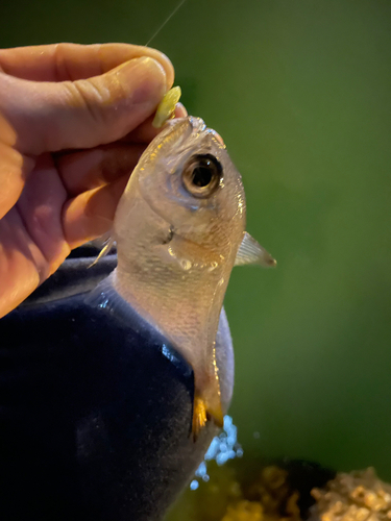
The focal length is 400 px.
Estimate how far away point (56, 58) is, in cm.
15.5
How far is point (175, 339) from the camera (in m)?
0.14
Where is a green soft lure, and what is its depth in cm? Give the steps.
Location: (167, 107)
Edges: (154, 127), (178, 87)
Size in the image = √((178 - 154)² + (127 - 87)²) = 47 px
Physical size ≈ 1.6 cm
Depth = focal length · physical size / size in the image = 400 · 1.6 / 47 = 13.6 cm
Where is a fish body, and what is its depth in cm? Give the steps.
Location: (182, 248)
Edges: (176, 120), (195, 436)
Size in the image = √((195 - 176)² + (436 - 120)²) = 317 px
Physical size ≈ 10.4 cm
Depth = focal length · physical size / size in the image = 400 · 10.4 / 317 = 13.1 cm
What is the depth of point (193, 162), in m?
0.13
